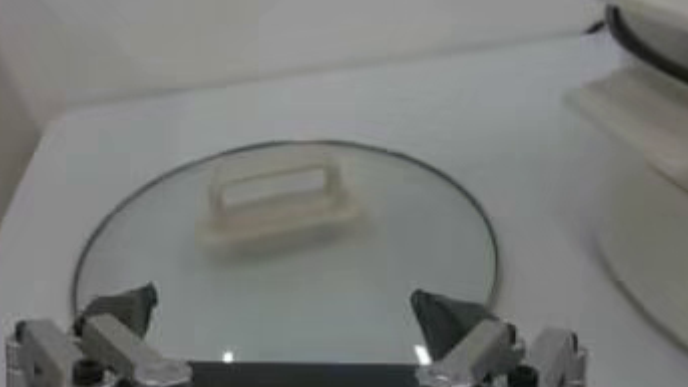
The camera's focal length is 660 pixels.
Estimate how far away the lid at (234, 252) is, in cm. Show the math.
True span ≈ 28.4 cm
Edge pixels: (83, 252), (496, 252)
Apparent span = 496 − 83 = 413 px
Distance = focal length × true span ÷ apparent span = 660 × 28.4 ÷ 413 = 45.4 cm
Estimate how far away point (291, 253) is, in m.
0.45
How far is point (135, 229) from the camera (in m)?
0.49
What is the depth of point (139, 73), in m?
0.70
